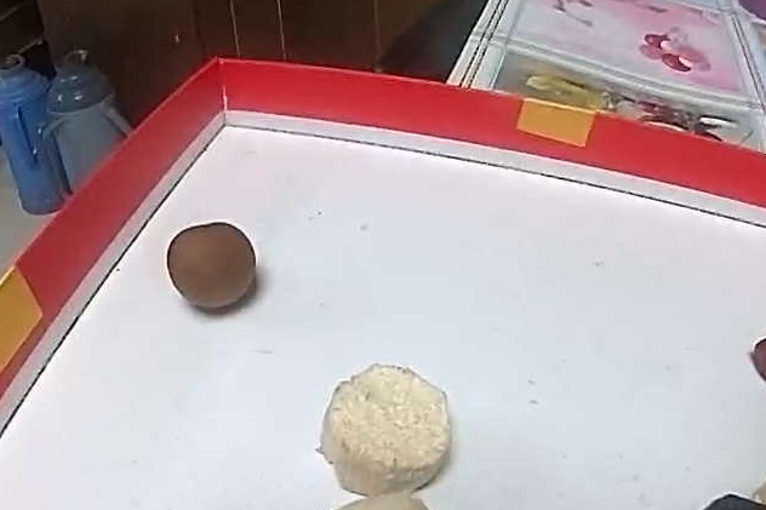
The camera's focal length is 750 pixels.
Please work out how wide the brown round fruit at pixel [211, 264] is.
24 mm.
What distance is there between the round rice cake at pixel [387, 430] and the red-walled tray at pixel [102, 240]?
112 mm.
